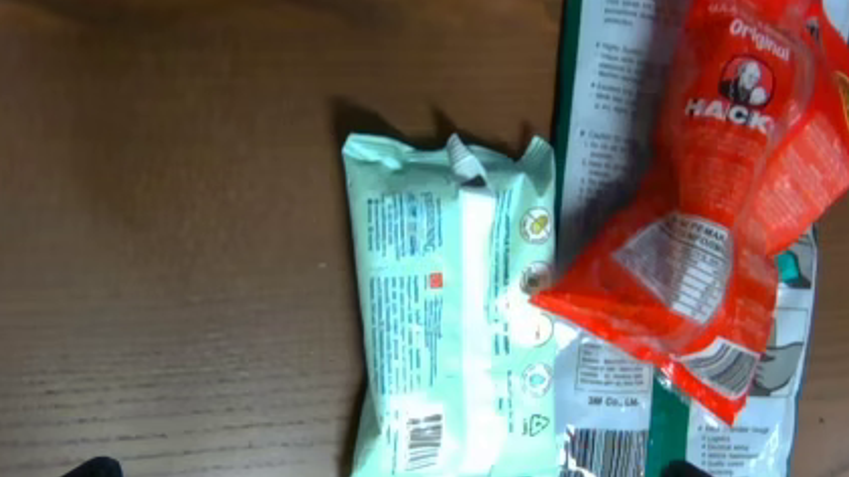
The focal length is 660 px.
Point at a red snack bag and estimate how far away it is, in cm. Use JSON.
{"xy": [779, 118], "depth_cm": 21.2}
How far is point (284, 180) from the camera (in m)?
0.231
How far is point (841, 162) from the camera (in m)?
0.236
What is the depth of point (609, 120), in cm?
25.1
